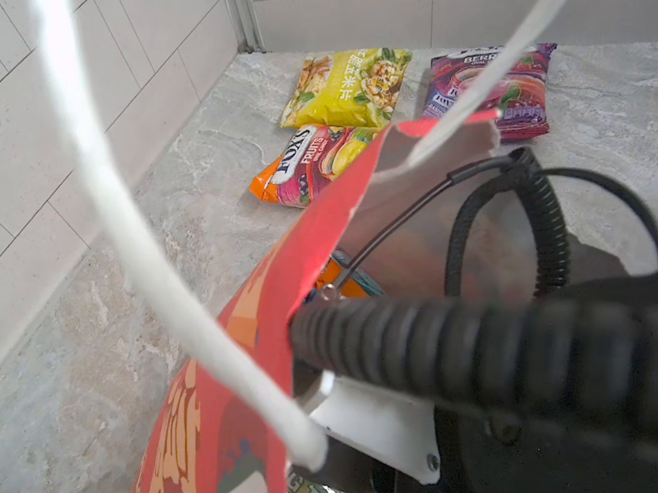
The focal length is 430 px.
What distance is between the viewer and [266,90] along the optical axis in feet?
2.253

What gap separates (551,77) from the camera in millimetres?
581

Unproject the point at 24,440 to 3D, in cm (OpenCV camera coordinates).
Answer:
(-30.9, 18.3, 37.6)

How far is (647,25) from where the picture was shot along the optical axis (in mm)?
649

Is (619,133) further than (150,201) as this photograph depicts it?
No

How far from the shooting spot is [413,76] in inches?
24.96

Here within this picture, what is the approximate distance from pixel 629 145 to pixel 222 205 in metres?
0.434

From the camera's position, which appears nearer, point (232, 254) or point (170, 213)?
point (232, 254)

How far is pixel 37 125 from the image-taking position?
49.0 cm

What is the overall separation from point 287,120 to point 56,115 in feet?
0.989

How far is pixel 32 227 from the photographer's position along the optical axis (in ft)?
1.649

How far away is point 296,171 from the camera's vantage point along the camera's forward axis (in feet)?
1.763

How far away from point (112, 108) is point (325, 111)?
297mm

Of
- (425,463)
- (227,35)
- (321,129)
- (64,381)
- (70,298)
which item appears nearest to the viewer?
(425,463)

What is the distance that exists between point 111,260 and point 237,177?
7.59 inches

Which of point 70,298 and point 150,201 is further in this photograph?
point 150,201

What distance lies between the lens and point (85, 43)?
0.531 m

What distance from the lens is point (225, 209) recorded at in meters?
0.535

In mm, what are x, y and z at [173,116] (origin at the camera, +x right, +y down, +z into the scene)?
(-256, -194, 682)

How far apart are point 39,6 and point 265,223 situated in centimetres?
34.3

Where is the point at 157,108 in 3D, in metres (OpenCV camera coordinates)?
(-0.270, -0.199, 0.653)

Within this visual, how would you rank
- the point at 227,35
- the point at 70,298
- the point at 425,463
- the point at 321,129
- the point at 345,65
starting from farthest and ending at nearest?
the point at 227,35 → the point at 345,65 → the point at 321,129 → the point at 70,298 → the point at 425,463

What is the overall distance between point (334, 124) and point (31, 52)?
1.246ft
